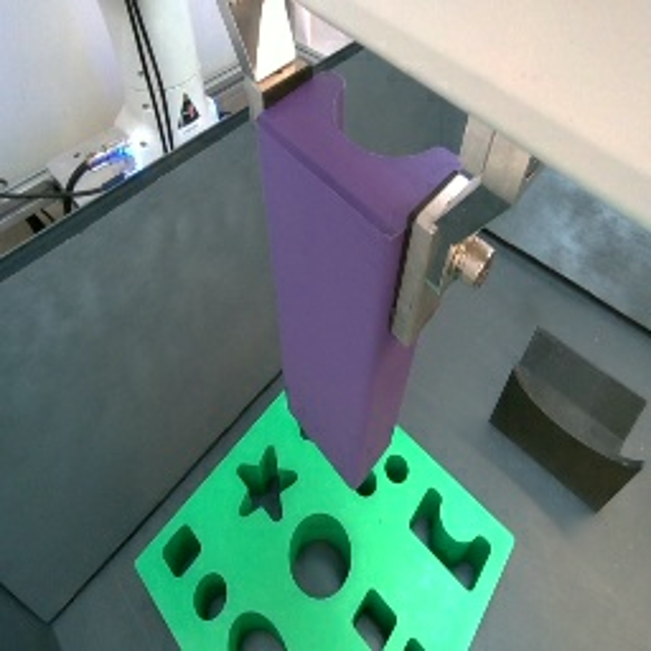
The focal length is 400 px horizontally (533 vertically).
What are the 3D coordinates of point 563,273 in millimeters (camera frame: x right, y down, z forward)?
(343, -58, 552)

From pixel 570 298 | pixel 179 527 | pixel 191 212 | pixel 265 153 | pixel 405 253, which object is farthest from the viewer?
pixel 570 298

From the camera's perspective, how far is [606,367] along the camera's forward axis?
0.486 m

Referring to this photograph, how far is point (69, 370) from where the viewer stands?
1.187ft

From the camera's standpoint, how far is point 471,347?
0.504m

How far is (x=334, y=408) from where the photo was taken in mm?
190

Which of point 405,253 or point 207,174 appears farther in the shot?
point 207,174

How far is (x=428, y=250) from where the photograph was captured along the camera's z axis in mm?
106

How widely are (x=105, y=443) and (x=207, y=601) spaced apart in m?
0.147

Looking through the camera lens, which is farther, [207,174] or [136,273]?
[207,174]

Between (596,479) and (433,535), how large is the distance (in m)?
0.165

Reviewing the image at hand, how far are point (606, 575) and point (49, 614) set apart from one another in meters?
0.507

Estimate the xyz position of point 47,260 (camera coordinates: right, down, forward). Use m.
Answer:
(-0.243, -0.046, 0.354)

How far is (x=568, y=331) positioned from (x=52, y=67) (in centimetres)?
94.7

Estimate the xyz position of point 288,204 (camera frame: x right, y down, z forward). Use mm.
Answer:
(-10, -32, 137)

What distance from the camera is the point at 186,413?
418mm

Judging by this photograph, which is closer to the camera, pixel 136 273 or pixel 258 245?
pixel 136 273

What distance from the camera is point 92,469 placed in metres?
0.370

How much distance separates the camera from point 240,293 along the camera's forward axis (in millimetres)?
452

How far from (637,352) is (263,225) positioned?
0.481 meters

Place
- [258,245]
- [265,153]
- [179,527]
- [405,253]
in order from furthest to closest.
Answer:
[258,245] > [179,527] > [265,153] > [405,253]

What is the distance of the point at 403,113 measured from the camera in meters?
0.596

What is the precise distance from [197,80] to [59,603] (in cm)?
50.5
